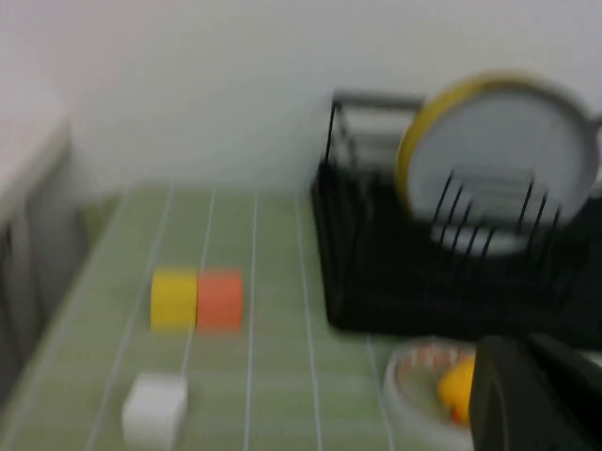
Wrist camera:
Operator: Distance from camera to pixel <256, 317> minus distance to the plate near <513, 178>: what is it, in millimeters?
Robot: about -101 mm
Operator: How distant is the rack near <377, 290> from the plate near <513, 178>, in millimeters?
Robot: about 213 mm
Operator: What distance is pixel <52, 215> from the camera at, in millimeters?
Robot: about 764 mm
